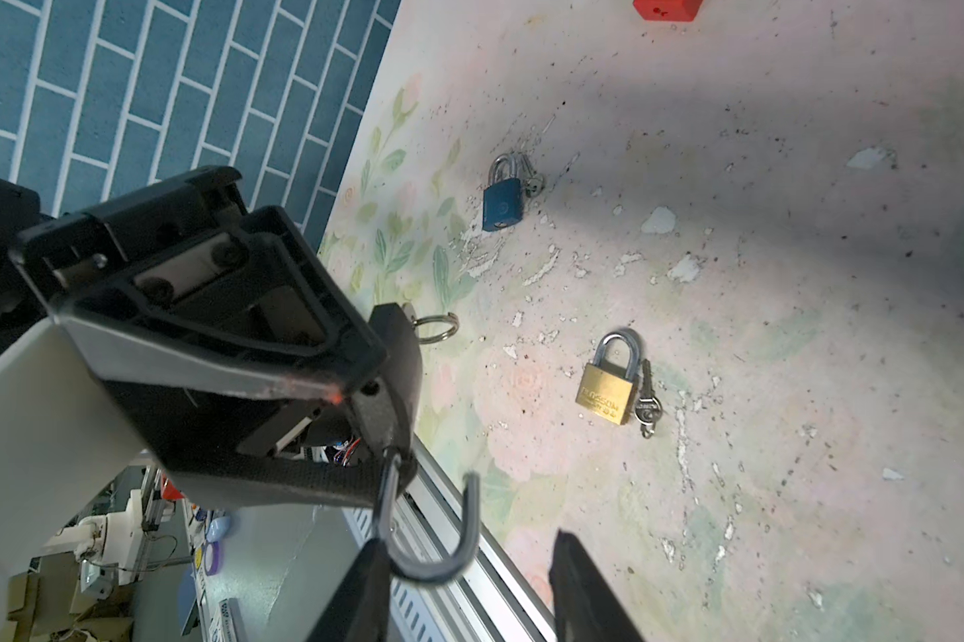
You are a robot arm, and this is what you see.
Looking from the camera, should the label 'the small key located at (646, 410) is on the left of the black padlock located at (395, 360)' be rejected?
Yes
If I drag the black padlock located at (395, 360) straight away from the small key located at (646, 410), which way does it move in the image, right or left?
Left
